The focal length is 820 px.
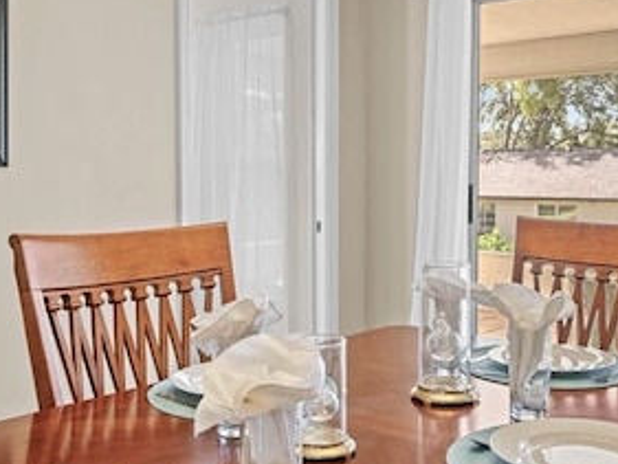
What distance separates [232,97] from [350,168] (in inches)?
28.6

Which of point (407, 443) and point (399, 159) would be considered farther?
point (399, 159)

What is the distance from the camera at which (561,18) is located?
340 cm

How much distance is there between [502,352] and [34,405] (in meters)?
1.62

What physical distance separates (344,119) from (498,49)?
2.51ft

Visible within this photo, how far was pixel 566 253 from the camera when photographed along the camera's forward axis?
2.05 m

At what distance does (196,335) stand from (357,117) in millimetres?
2723

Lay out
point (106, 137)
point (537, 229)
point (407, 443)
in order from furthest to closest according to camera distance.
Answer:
point (106, 137), point (537, 229), point (407, 443)

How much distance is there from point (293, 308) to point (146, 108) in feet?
4.59

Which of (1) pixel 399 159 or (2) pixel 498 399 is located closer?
(2) pixel 498 399

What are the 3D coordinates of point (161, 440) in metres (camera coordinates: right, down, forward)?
(-0.22, 0.31, 1.23)

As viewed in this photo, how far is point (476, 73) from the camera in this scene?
363 cm

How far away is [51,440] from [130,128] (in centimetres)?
181

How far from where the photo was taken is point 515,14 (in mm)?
3522

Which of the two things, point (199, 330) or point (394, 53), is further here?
point (394, 53)

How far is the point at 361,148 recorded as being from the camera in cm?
390

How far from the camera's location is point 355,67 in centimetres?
385

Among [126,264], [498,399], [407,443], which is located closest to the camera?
[407,443]

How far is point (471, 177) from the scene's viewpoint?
3615mm

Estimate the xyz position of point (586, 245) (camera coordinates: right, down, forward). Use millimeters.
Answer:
(685, 32, 2019)

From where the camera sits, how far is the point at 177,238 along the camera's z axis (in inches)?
72.3

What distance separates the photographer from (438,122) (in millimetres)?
3519

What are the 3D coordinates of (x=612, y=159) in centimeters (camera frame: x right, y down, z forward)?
(123, -30, 330)
